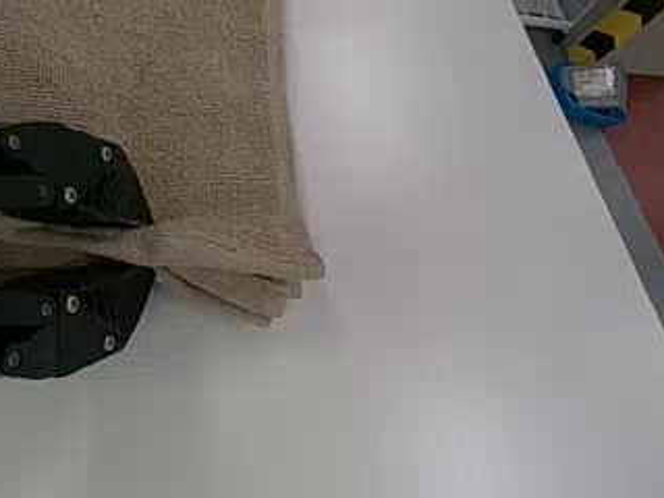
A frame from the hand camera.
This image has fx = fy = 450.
the point at (434, 256) z-depth (centimetres): 26.9
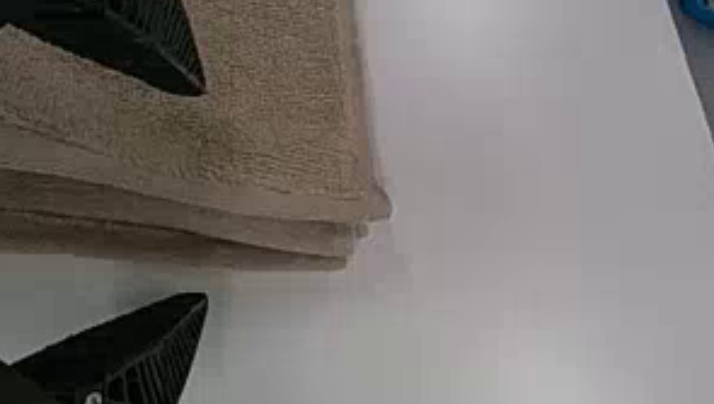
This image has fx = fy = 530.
the point at (478, 177) z-depth (centimetres): 26.1
